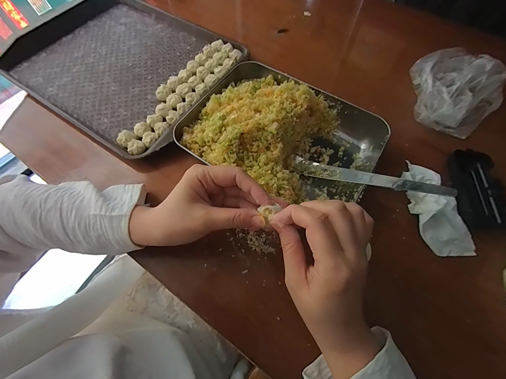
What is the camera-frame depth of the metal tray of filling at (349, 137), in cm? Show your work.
Edge pixels: (187, 112), (364, 191)
Actual size parallel to the image plane ≈ 27.1 cm
Apparent size = √((364 - 187)² + (191 - 112)²) = 194 px
Focal length ≈ 230 px
Distance from the camera = focal length × actual size / apparent size = 230 × 27.1 / 194 = 32.1 cm
